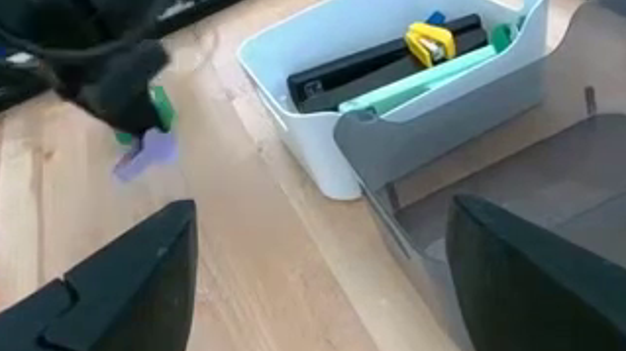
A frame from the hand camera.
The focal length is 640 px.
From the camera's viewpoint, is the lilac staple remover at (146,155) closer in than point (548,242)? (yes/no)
no

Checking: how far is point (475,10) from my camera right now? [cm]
Around 49.6 centimetres.

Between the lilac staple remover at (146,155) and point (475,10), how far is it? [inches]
It's about 11.8 inches.

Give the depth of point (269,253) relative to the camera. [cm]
Somewhere near 42.0 centimetres.

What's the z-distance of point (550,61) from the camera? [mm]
409 millimetres or so.

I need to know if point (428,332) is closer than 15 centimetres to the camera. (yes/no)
no

